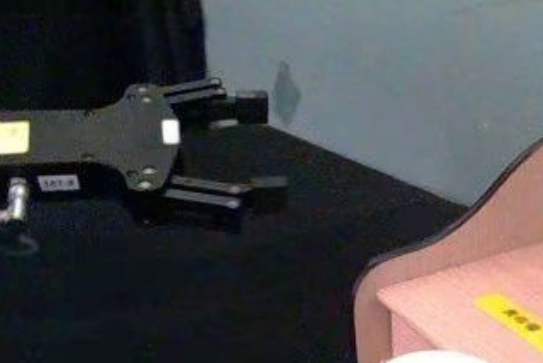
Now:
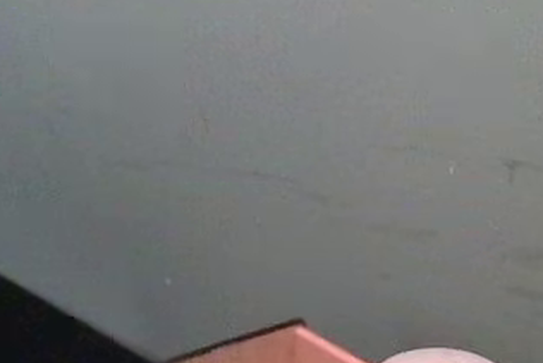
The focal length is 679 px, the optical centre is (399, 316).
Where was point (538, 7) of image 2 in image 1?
out of view
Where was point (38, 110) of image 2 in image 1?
out of view
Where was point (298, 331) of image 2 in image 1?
out of view
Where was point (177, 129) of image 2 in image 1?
out of view
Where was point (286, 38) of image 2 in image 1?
out of view
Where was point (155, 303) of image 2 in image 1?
[470, 149]
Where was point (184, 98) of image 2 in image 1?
out of view
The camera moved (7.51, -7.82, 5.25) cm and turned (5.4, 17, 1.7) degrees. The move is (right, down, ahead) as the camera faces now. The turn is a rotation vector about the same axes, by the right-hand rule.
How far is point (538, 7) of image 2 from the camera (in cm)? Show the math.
In image 1: out of view, so can't triangulate
Estimated depth ≈ 28.6 cm
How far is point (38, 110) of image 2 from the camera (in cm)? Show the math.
In image 1: out of view, so can't triangulate
Estimated depth ≈ 55.3 cm
